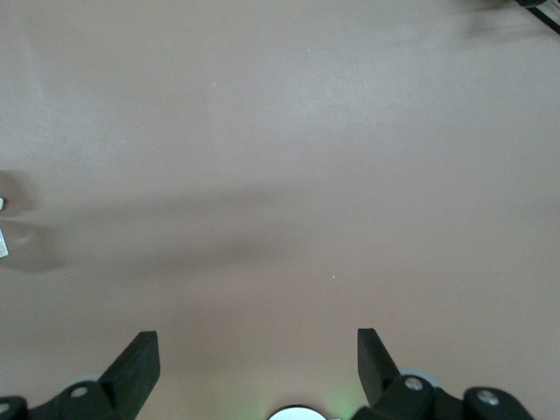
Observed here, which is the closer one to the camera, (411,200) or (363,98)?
(363,98)

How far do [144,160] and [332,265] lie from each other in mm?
382

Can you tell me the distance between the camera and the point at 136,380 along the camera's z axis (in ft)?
0.415

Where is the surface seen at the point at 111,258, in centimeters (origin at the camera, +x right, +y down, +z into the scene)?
(-31.8, 8.8, 62.8)

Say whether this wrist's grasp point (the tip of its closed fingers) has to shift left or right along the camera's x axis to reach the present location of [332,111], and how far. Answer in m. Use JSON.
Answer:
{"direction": "right", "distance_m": 0.095}

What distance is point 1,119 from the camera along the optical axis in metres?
0.572

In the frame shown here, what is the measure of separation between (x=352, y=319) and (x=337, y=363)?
0.101 m

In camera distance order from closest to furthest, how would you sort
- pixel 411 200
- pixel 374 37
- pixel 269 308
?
pixel 374 37 < pixel 411 200 < pixel 269 308

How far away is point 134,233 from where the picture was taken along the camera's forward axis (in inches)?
24.25

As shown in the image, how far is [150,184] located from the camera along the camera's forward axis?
59.5 cm

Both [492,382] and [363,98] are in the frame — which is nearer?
[363,98]

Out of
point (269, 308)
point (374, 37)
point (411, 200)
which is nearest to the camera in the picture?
point (374, 37)

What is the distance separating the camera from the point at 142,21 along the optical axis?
0.535 metres

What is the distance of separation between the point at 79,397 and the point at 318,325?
59.2 centimetres

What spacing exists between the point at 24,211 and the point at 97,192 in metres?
0.142

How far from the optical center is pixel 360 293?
637 mm

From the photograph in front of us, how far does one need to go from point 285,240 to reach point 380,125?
25.7 centimetres

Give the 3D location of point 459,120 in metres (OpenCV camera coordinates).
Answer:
(0.297, -0.152, 0.562)

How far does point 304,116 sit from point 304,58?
9.2cm

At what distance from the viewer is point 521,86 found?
0.548 meters

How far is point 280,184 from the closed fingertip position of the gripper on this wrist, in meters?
0.441

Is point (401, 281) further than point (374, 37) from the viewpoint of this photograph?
Yes

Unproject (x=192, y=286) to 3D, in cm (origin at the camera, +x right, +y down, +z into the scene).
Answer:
(-17.0, 14.2, 63.9)

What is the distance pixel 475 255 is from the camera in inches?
24.24

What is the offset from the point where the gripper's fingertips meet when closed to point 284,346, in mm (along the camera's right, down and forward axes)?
(16, 205, 501)

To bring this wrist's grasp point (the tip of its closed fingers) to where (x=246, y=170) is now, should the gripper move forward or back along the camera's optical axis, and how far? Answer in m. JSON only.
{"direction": "forward", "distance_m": 0.423}

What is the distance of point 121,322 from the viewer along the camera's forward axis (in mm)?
658
